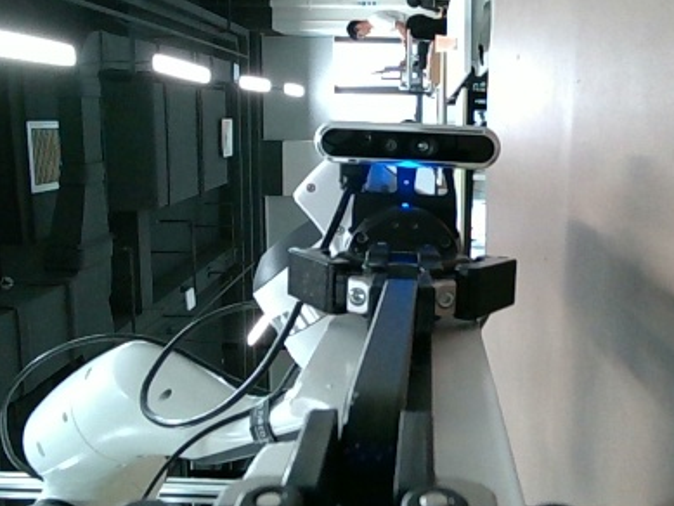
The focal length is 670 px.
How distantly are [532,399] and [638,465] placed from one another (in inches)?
15.57

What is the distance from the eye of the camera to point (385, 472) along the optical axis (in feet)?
0.48

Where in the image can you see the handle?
[387,343]

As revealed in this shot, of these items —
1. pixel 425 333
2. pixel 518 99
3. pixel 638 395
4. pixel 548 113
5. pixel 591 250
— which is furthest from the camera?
pixel 518 99

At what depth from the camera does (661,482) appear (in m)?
0.38

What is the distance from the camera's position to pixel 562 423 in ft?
2.10

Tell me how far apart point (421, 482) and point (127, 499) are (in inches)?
22.62

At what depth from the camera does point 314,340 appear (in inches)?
15.55

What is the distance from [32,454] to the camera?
0.64 metres

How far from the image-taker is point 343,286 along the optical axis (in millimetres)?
311

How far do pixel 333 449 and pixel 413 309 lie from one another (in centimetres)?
7.4

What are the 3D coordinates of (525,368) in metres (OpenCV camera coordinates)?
(0.244, 0.149, 0.855)

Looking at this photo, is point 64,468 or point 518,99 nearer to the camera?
point 64,468

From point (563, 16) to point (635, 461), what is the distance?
16.82 inches

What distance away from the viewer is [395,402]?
0.16 meters

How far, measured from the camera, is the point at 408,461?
0.14 metres

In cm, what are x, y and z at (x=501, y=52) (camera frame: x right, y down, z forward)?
(28.6, -34.9, 112.5)

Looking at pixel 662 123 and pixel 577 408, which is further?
pixel 577 408
